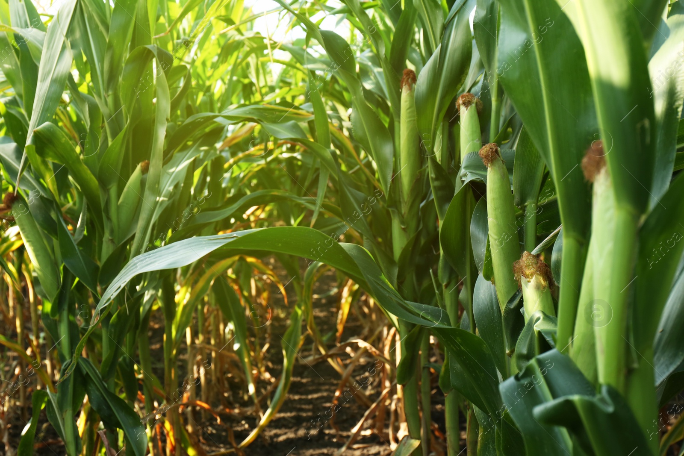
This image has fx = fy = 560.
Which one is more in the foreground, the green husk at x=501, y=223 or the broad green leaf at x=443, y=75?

The green husk.

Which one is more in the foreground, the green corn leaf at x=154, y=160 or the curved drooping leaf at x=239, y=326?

The green corn leaf.

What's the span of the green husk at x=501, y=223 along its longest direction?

0.214 meters.

